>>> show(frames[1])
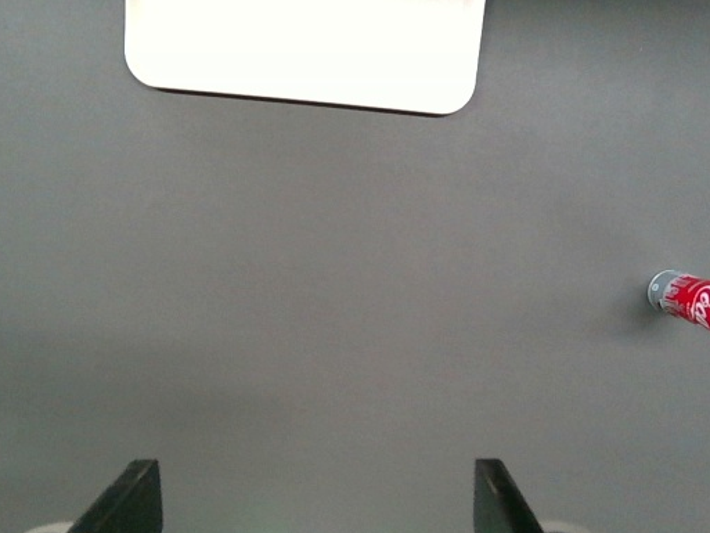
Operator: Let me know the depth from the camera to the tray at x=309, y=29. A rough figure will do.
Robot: 57 cm from the camera.
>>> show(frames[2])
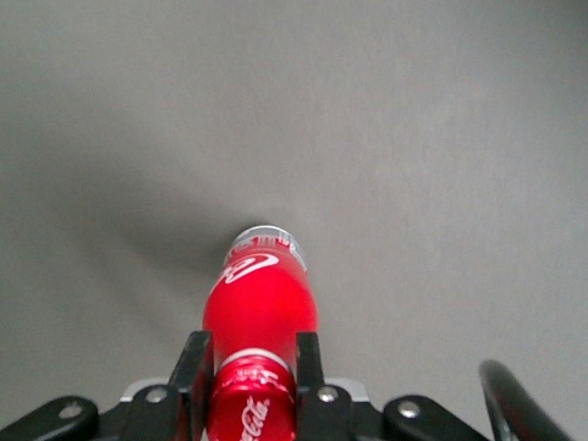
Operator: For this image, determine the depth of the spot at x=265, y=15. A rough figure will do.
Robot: The camera is 30 cm from the spot at x=265, y=15.
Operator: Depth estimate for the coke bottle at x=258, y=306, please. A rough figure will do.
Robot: About 16 cm.
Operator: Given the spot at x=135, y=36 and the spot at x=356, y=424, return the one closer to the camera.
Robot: Pretty sure it's the spot at x=356, y=424.
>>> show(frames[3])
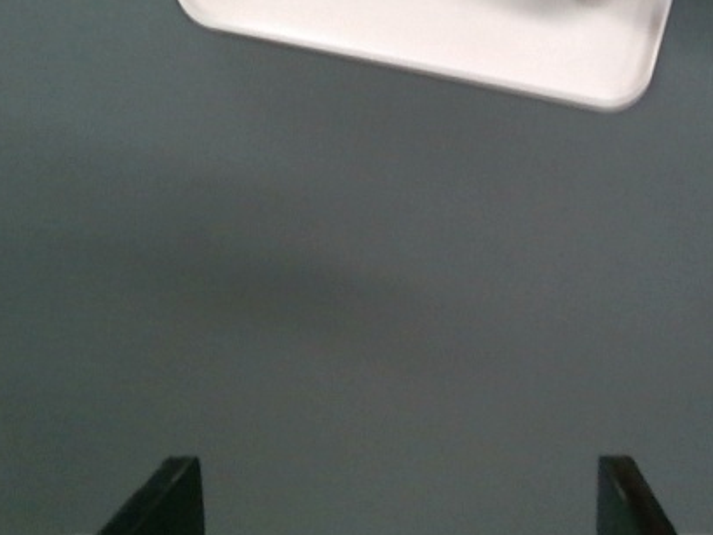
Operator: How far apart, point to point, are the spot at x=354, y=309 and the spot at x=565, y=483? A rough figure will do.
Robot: Somewhere around 25 cm.
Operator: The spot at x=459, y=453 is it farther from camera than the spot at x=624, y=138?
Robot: yep
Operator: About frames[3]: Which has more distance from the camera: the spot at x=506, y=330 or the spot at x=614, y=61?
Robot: The spot at x=506, y=330 is farther.
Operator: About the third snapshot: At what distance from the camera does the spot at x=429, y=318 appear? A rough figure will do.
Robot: Maybe 57 cm.
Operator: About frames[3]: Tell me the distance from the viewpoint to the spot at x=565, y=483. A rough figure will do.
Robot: Somewhere near 61 cm.
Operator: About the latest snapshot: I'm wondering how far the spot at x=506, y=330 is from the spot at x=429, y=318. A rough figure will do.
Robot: Around 7 cm.
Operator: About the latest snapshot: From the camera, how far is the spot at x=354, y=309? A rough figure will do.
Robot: Roughly 58 cm from the viewpoint.
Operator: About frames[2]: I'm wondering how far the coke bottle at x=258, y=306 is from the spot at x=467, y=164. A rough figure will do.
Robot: About 22 cm.
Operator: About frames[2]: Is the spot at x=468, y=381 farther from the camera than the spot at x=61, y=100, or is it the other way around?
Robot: Looks like the spot at x=468, y=381.
